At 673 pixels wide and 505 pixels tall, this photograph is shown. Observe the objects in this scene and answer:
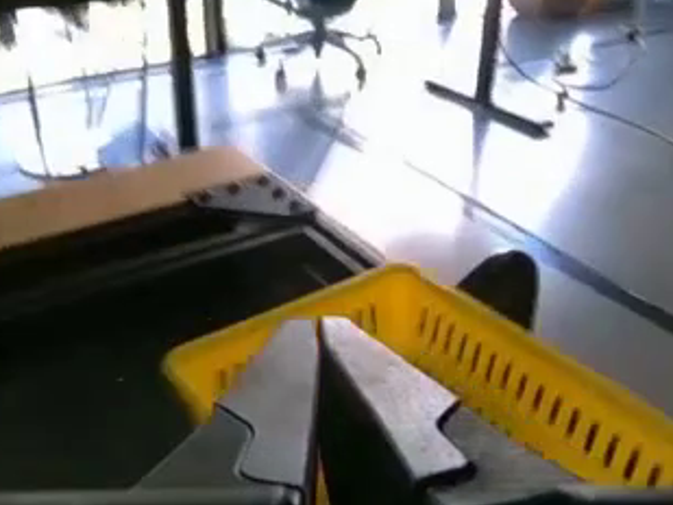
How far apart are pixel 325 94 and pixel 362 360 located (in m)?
3.35

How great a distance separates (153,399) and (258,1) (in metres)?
3.36

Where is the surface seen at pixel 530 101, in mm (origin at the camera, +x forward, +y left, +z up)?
(3187, -844, 669)

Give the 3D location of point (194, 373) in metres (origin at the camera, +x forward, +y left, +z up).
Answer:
(0.240, 0.049, -0.041)

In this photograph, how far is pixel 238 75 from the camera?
3.49 meters

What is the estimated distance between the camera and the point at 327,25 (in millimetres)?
3560

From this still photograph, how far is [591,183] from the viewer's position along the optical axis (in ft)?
8.20

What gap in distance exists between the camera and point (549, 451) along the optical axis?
253mm

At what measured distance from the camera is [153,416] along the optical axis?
29.6cm

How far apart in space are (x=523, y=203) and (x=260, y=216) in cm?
206.5

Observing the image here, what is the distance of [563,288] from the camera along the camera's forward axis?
1952 millimetres

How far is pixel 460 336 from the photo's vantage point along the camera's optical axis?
0.28 m

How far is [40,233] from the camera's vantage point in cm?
39.7

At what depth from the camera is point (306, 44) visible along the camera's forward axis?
11.771ft

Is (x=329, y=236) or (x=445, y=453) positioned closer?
(x=445, y=453)

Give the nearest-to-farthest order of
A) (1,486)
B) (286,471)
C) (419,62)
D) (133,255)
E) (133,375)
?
(286,471) < (1,486) < (133,375) < (133,255) < (419,62)

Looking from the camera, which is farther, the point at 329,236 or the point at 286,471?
the point at 329,236

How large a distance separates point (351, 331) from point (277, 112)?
9.982 feet

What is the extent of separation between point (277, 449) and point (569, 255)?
2.13 meters

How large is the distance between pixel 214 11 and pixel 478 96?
1305 millimetres

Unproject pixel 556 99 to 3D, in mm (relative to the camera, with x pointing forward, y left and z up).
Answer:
(3215, -964, 683)

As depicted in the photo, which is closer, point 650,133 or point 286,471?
point 286,471

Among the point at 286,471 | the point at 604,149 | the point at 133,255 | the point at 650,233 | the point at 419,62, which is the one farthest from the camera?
the point at 419,62
